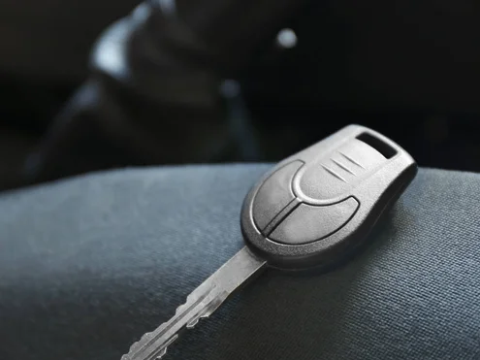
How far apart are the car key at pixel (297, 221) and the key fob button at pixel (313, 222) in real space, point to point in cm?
0.4 cm
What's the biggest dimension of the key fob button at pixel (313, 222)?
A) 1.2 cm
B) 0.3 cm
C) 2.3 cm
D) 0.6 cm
C)
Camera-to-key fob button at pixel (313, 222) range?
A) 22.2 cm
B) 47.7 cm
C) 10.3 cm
A)
